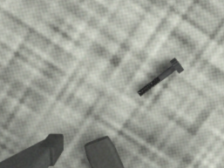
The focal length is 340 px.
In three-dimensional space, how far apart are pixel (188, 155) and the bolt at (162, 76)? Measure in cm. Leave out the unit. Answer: 4.2
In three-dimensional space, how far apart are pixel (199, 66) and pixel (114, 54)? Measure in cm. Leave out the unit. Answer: 4.0
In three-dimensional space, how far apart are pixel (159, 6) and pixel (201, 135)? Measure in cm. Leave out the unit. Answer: 6.4
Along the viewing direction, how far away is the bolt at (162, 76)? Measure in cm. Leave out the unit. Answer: 15.1
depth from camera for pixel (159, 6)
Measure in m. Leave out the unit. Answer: 0.150
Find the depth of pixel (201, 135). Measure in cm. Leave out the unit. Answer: 16.0
